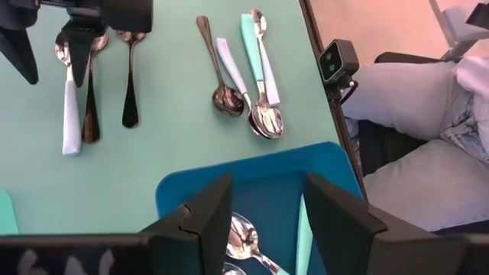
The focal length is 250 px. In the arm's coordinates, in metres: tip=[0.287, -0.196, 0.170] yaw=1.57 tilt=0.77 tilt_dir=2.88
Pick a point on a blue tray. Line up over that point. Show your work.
Blue tray: at (252, 180)
Spot straight below the gripper: (218, 218)
Offset right in the picture ≈ 0.038 m
Offset up in the picture ≈ 0.042 m
Picture right, in the arm's axes = (cos(yaw), sin(yaw)) = (cos(1.57), sin(1.57)) = (0.001, 1.000)
Picture up, in the arm's axes = (-sin(yaw), cos(yaw)) = (-1.000, 0.001)
Move = offset right · picture right + offset up · picture up = 0.038 · (0.001, 1.000) + 0.042 · (-1.000, 0.001) = (-0.042, 0.038) m
Target = tip + move = (0.287, -0.196) + (-0.042, 0.038) = (0.245, -0.158) m
Length of the move = √((-0.042)² + 0.038²) = 0.057 m
Lined up already (within 0.02 m)? 0.057 ≥ 0.02, so no
